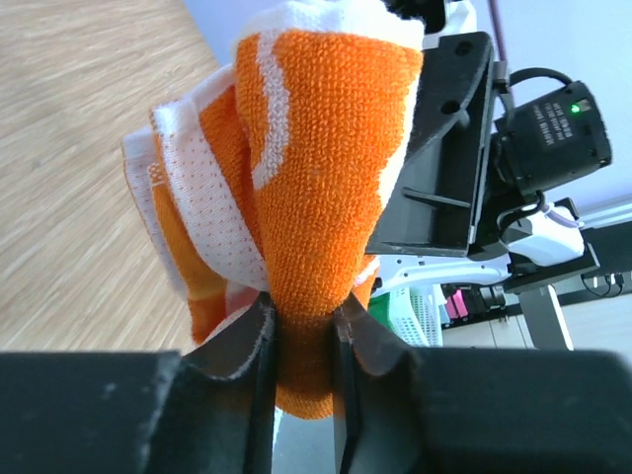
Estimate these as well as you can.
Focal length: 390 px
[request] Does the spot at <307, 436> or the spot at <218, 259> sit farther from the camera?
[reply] The spot at <307, 436>
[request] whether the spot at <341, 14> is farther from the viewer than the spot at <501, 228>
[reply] No
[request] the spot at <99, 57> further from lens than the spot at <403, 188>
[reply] Yes
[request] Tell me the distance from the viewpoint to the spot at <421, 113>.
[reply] Approx. 16.4 cm
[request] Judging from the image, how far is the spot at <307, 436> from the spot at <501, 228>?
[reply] Approx. 38.8 cm
